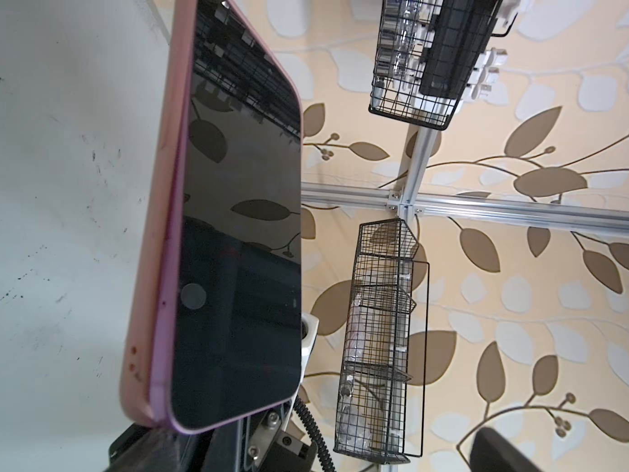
Getting the TCP in line with the phone at <212, 366> takes 4 centimeters to the left and 2 centimeters up.
The up/down offset of the pink case at <163, 334> from the tool axis, in the gripper's own frame, is 4 centimeters up.
Ignoring sideways offset, the phone at <212, 366> is ahead of the fingertips along the tool axis by 1 centimeter.
Measured against the claw, the pink case at <163, 334> lies left.
